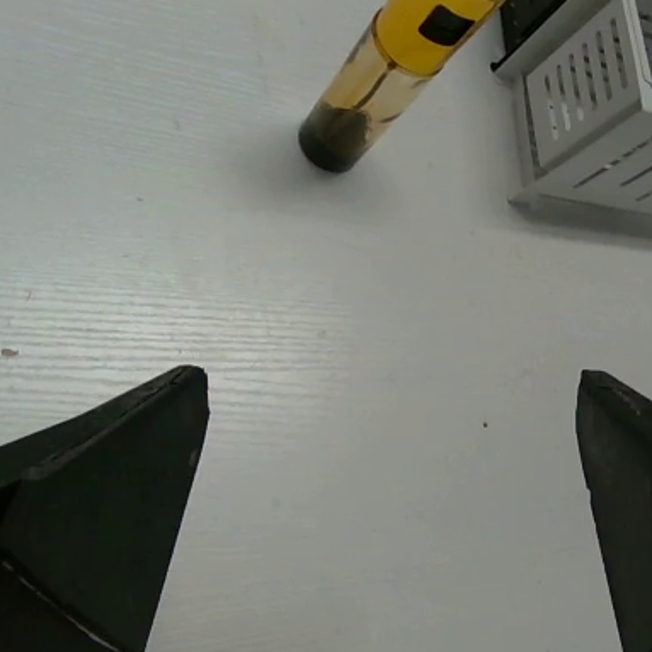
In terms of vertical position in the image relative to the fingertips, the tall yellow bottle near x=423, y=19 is further up.
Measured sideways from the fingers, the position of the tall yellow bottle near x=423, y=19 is 0.8 cm right.
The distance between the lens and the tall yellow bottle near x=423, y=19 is 29.2 cm.
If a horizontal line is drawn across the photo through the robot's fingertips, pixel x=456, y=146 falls above it.
